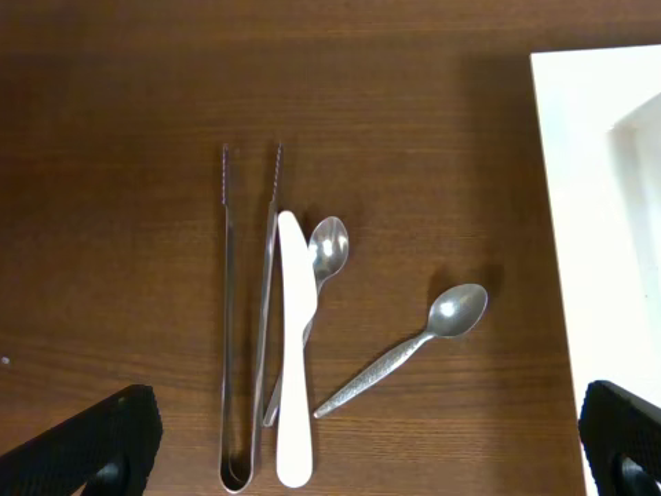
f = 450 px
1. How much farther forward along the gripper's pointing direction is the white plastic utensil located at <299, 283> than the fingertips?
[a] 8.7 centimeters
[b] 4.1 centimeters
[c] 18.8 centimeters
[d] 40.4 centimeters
c
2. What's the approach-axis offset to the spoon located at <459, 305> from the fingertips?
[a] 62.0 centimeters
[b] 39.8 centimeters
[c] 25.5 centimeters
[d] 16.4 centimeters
d
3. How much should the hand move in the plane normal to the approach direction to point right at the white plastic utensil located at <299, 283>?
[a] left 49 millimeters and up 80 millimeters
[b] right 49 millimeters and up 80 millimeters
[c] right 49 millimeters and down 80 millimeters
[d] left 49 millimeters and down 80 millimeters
d
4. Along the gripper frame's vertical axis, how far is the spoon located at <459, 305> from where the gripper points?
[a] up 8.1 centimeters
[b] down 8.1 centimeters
b
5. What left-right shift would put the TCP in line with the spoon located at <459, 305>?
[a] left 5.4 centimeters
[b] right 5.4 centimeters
b
